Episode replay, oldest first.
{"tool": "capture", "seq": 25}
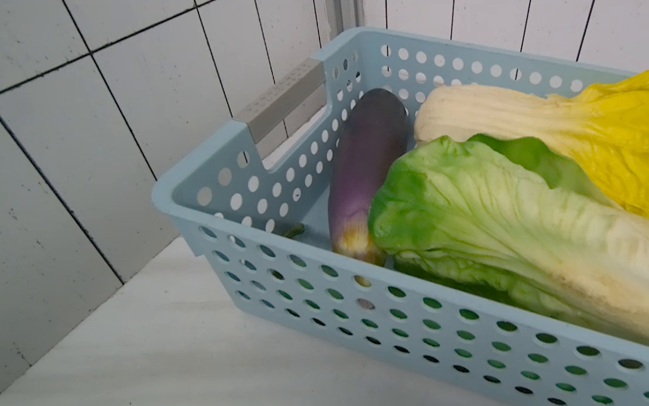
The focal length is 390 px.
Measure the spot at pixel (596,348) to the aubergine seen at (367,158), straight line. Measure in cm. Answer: Approx. 14.8 cm
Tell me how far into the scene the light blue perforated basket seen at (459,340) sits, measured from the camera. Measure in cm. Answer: Approx. 14.9 cm
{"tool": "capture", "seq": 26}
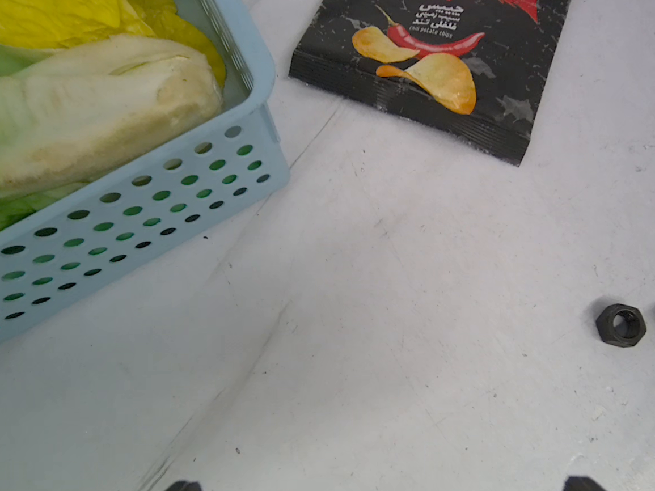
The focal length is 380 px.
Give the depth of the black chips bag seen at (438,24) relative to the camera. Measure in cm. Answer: Approx. 25.1 cm
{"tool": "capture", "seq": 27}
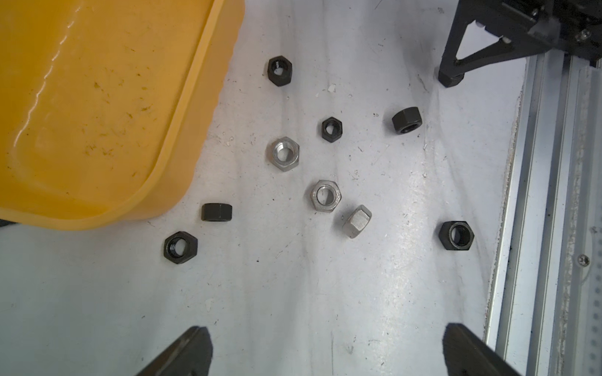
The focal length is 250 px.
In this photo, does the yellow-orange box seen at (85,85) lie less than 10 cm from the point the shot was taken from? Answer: No
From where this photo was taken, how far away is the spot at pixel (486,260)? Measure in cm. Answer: Approx. 21.3 cm
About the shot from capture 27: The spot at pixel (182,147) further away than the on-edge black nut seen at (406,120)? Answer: No
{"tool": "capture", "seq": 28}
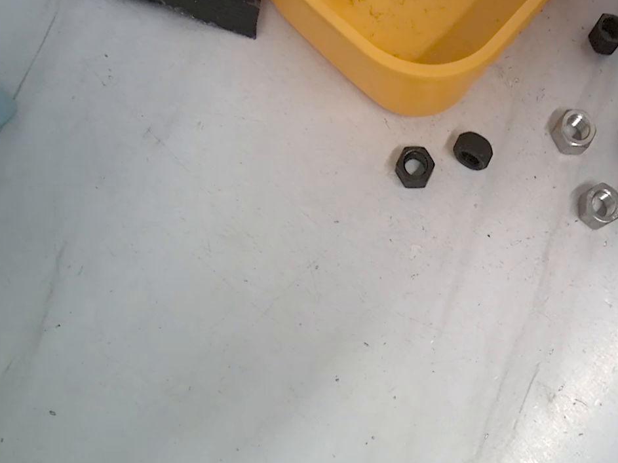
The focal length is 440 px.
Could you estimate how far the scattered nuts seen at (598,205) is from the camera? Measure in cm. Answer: Approx. 25.0 cm
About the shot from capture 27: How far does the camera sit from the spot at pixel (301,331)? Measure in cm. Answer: Approx. 19.7 cm
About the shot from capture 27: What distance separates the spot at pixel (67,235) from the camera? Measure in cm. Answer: Approx. 20.2 cm
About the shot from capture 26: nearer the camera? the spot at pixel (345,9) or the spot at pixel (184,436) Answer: The spot at pixel (184,436)
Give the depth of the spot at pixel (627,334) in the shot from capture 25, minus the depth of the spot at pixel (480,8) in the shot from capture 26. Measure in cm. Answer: -13.1 cm
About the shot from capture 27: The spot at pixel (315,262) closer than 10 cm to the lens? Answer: No
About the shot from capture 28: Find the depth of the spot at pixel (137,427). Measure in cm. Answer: Approx. 25.3 cm
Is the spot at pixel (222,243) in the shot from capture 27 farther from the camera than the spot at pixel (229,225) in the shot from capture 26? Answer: No
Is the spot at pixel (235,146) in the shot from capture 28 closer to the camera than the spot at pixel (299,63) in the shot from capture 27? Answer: No
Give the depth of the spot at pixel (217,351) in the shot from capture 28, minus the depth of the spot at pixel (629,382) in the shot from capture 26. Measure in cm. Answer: 6.5 cm
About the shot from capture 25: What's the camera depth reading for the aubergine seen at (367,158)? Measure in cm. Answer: Approx. 22.8 cm
